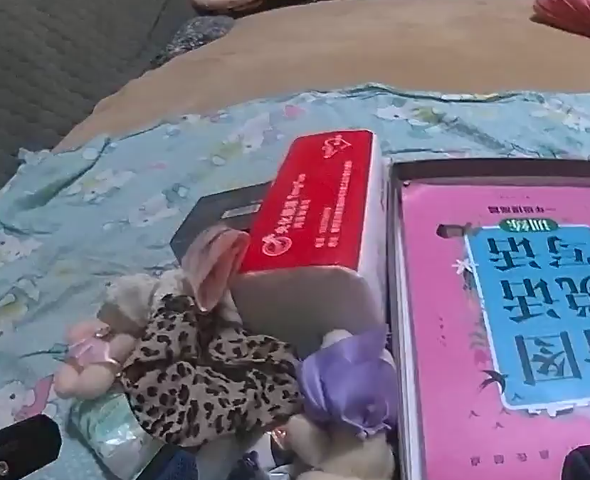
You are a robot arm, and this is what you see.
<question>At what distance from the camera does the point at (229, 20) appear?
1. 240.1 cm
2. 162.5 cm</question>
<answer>2</answer>
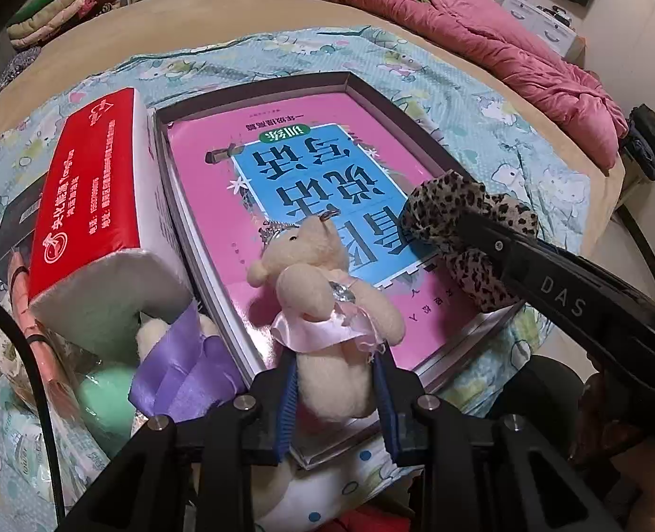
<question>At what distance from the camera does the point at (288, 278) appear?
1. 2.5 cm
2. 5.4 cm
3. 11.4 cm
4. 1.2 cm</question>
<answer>3</answer>
